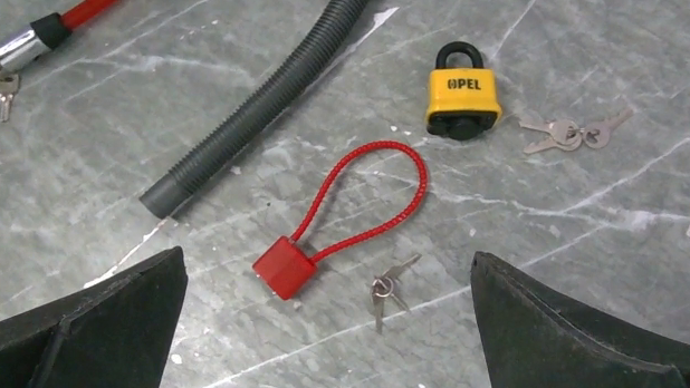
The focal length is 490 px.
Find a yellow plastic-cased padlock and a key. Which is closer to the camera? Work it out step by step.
Yellow plastic-cased padlock: pixel (462, 114), depth ≈ 32.4 cm
Key: pixel (9, 85), depth ≈ 41.1 cm
Depths: 32.4 < 41.1
Closer to the camera: yellow plastic-cased padlock
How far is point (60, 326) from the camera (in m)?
0.087
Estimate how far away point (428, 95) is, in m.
0.358
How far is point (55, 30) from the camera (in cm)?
39.3
